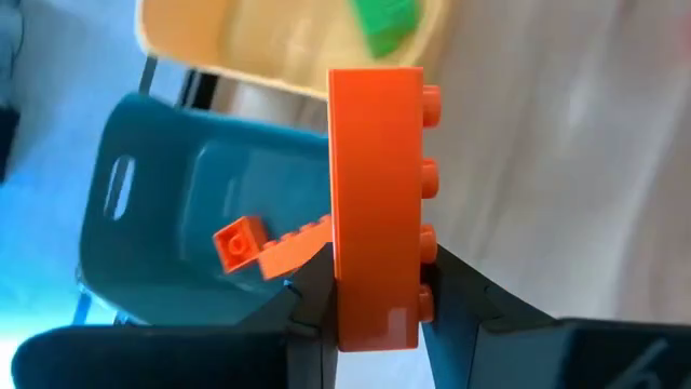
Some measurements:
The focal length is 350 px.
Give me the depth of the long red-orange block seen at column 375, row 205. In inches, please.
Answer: 3.2 inches
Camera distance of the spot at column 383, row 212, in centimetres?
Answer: 8.1 centimetres
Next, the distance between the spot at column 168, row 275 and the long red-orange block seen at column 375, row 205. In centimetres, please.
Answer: 26.6 centimetres
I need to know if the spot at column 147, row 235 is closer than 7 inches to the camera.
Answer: no
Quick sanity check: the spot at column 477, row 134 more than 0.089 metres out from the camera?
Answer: yes
